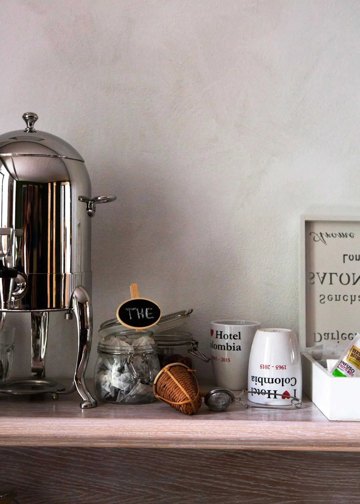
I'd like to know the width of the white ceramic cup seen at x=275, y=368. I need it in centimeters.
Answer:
I'd put it at 6.9 cm.
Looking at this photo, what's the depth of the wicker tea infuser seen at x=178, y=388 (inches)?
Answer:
About 35.0 in.
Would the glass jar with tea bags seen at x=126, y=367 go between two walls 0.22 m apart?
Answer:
yes
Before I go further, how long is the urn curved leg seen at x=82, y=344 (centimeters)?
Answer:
I'd guess 16.0 cm.
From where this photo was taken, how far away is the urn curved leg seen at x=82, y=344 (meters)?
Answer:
The camera is 0.928 m from the urn curved leg seen at x=82, y=344.
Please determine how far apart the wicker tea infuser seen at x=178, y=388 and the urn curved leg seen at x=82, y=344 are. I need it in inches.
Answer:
About 5.5 in.
